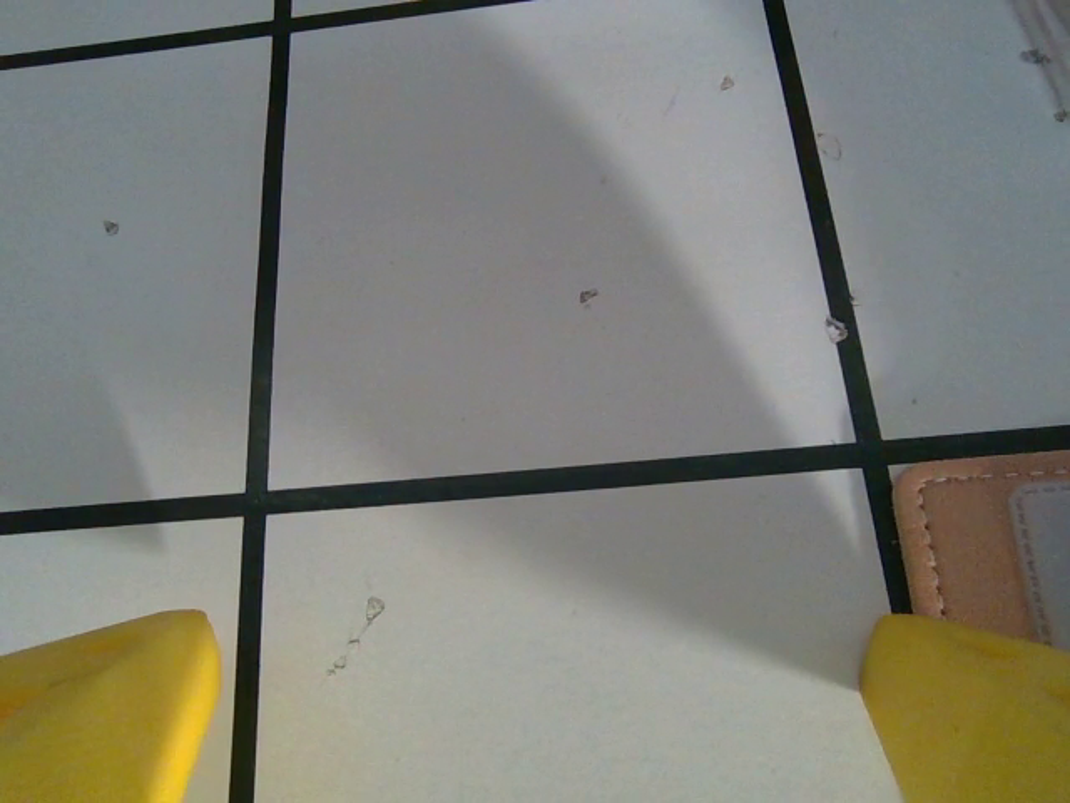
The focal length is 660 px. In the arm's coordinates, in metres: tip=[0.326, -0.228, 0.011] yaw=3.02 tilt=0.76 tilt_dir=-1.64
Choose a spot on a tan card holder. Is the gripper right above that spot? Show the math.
Tan card holder: pixel (987, 536)
Where the gripper would land: (543, 644)
Gap right in the picture ≈ 0.066 m
Gap up in the picture ≈ 0.015 m
Picture right, in the arm's axes = (cos(yaw), sin(yaw)) = (cos(3.02), sin(3.02)) = (-0.993, 0.121)
Picture up, in the arm's axes = (-sin(yaw), cos(yaw)) = (-0.121, -0.993)
Move = gap right * picture right + gap up * picture up = 0.066 * (-0.993, 0.121) + 0.015 * (-0.121, -0.993) = (-0.067, -0.007) m
New position = tip + move = (0.326, -0.228) + (-0.067, -0.007) = (0.259, -0.235) m
Length of the move = sqrt((-0.067)^2 + (-0.007)^2) = 0.067 m
Lined up (within 0.02 m)? 0.067 >= 0.02, so no
